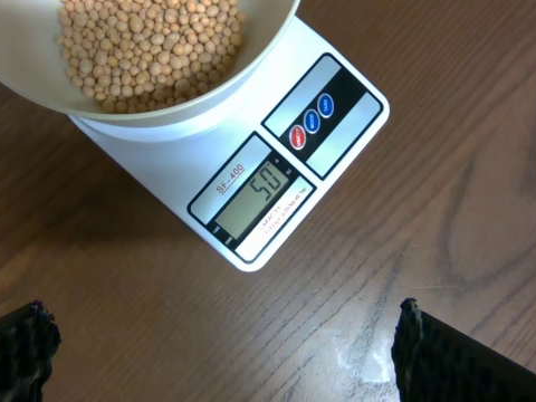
Input: Are my fingertips within 20 centimeters of the white scale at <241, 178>? Answer in JSON.
Output: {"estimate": true}
Input: The display at <266, 184> is to the right of the end effector, true? Answer in JSON.
Output: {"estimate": true}
Input: What advance is still needed to bring the fingertips level with the display at <266, 184>, in cm? Answer in JSON.
Output: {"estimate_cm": 14.8}
